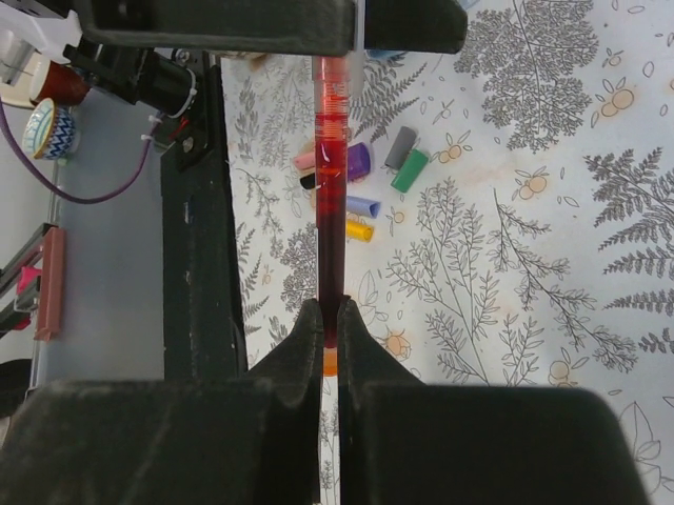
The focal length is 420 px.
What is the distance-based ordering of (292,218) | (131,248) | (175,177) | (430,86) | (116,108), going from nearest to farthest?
(430,86)
(292,218)
(175,177)
(131,248)
(116,108)

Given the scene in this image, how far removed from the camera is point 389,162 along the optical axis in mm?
305

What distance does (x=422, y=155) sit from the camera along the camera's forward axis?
290mm

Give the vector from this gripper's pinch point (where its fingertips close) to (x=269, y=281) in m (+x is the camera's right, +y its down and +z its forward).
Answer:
(-0.060, 0.003, 0.223)

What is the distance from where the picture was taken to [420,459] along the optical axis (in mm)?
31

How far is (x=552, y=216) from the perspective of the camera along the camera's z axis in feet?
0.761

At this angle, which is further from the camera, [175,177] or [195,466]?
[175,177]

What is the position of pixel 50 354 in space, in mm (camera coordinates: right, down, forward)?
(-481, 162, 685)

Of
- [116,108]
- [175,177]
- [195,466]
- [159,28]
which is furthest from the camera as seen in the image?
[116,108]

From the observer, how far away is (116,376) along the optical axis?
0.523 metres

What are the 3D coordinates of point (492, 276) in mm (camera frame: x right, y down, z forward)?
(93, 11, 247)

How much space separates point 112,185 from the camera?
0.655 meters

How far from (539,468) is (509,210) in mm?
239

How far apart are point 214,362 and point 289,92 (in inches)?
10.84

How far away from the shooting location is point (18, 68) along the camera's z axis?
3.843 feet

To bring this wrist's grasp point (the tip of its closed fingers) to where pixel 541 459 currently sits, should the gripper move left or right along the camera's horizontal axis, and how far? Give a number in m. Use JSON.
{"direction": "right", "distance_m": 0.017}

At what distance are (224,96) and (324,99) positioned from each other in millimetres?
415

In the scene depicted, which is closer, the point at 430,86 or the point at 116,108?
the point at 430,86

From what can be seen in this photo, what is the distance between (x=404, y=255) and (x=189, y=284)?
270 millimetres

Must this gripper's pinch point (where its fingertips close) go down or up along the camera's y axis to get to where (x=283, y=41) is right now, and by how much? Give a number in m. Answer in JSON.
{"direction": "up", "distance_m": 0.074}

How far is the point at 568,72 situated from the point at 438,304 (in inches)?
6.26

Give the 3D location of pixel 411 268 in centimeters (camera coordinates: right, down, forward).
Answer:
(5.0, 0.8, 28.3)

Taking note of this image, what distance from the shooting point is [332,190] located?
12.7cm

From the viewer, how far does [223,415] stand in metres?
0.033

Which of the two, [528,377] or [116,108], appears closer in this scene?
[528,377]

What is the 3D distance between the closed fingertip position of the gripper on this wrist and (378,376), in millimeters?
68

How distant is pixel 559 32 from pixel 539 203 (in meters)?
0.109
